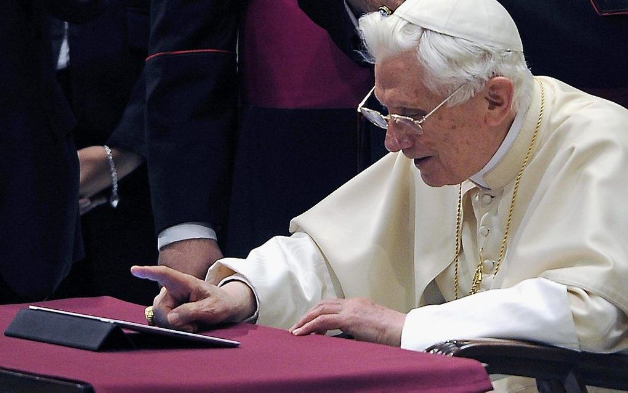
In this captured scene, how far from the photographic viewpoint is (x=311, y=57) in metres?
7.78

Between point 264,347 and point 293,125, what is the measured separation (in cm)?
364

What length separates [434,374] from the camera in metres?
3.71

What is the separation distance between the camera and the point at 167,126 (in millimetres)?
7988

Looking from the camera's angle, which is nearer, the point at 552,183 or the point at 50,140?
the point at 552,183

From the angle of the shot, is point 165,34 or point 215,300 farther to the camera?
point 165,34

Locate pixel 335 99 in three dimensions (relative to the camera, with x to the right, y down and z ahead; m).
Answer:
(0.08, -0.35, 7.76)

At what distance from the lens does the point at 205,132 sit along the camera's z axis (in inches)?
314

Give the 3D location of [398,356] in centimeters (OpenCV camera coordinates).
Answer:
(16, 30, 400)

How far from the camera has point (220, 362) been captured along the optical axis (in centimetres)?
379

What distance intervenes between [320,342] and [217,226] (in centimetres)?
350

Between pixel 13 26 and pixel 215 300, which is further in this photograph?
pixel 13 26

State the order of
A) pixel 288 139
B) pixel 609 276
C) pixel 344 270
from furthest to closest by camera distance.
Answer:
pixel 288 139 → pixel 344 270 → pixel 609 276

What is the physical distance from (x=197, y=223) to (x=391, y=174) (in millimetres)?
1394

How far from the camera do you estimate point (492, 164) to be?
5.91 meters

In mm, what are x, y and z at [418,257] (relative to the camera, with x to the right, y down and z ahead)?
(305, 179, 6332)

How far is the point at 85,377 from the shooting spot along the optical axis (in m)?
3.34

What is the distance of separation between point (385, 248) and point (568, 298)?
147cm

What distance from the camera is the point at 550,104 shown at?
5953mm

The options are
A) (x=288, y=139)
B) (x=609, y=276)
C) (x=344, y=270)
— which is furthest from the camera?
(x=288, y=139)

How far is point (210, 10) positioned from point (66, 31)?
969 mm

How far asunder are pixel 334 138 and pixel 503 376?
106 inches

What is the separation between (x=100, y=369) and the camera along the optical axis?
3500mm
